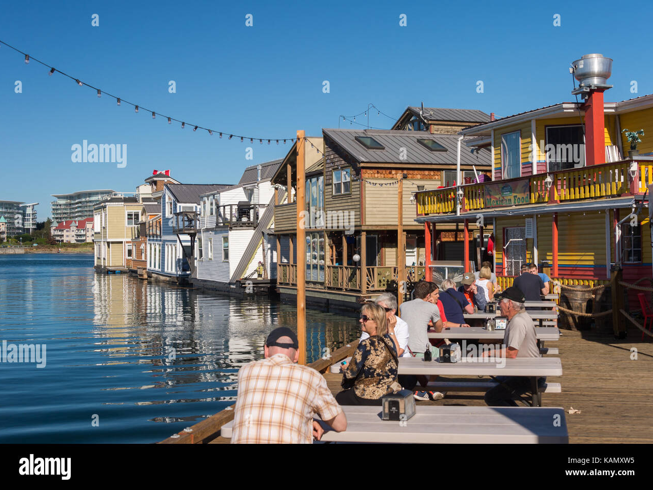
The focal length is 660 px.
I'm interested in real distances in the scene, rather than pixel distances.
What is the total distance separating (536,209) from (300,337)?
11432mm

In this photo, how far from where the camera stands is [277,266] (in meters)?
43.1

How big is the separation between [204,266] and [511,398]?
49.8m

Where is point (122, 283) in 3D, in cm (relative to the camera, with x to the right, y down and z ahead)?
(-2041, 391, 6619)

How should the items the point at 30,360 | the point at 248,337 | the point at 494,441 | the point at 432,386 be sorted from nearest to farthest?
the point at 494,441 → the point at 432,386 → the point at 30,360 → the point at 248,337

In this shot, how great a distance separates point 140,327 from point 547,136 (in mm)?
19403

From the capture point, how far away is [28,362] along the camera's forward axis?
69.3 ft

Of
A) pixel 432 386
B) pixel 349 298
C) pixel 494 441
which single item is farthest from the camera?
pixel 349 298

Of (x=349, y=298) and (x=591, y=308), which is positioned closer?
(x=591, y=308)

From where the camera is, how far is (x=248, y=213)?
50.5 metres

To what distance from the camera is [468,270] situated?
25.2m

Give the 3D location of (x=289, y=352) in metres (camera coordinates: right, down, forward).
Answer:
(-0.29, 0.84, 5.13)

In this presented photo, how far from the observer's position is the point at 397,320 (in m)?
9.23

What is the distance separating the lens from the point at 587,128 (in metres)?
21.9

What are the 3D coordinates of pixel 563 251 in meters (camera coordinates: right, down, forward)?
(8.08, 0.21, 22.51)

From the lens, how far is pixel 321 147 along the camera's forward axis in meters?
42.2

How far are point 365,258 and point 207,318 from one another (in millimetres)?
8816

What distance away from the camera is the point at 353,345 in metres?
14.7

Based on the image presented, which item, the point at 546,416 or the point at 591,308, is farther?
the point at 591,308

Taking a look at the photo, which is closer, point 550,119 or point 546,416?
point 546,416

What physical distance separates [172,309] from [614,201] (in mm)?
27835

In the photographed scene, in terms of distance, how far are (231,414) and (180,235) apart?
57.5 meters

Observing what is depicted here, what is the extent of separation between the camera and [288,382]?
194 inches
